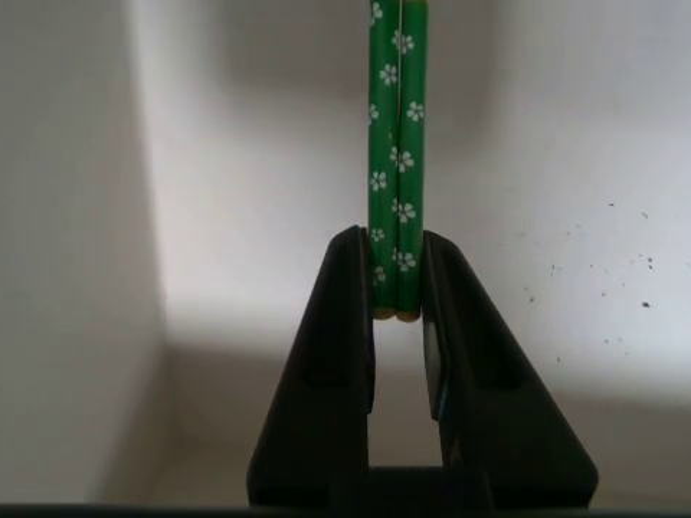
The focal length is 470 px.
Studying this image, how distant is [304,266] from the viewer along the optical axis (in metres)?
0.20

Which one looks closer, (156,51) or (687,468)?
(156,51)

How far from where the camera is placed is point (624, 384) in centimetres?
20.7

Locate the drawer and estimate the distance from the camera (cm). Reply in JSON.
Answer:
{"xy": [619, 173], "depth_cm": 16.7}

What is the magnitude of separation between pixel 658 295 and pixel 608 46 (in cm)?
10.0

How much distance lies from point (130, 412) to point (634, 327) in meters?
0.21

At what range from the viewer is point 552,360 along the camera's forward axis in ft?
0.67

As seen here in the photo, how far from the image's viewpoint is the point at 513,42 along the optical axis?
15.3 centimetres

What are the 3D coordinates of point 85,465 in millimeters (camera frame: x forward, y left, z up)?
(173, 94, -75)

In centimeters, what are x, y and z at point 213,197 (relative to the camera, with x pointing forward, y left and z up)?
(18.6, 5.1, 2.4)

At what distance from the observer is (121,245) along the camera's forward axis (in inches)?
6.95

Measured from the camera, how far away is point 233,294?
207mm

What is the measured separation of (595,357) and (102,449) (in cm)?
20.4

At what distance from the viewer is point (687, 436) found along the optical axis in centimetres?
21.6

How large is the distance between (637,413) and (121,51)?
25.8 cm

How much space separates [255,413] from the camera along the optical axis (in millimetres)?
236

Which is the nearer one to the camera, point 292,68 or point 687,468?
point 292,68
